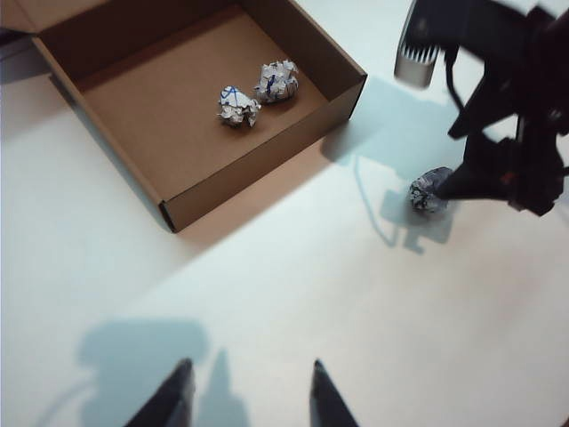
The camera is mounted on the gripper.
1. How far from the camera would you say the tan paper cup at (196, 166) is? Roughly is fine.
There isn't a tan paper cup in this view.
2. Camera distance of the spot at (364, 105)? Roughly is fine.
The camera depth at the spot at (364, 105) is 0.41 m.
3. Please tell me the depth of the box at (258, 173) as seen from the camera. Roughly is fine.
The image puts the box at (258, 173) at a depth of 0.35 m.
